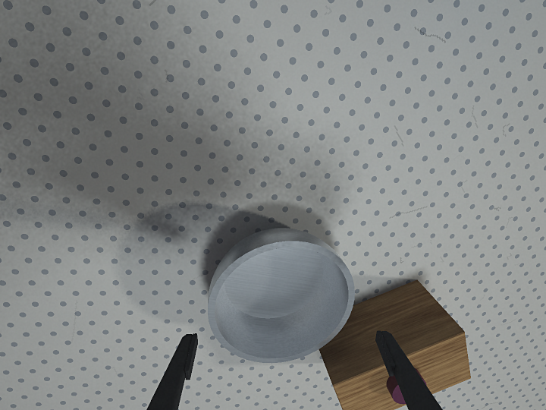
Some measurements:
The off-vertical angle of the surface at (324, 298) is 22 deg.
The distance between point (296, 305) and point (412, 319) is 6.9 cm.
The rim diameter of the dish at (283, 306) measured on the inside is 7.1 cm.
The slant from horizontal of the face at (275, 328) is 67 deg.
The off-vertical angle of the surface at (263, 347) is 5 deg.
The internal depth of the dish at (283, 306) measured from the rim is 2.5 cm.
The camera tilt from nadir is 26 deg.
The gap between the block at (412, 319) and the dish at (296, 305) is 0.9 cm.
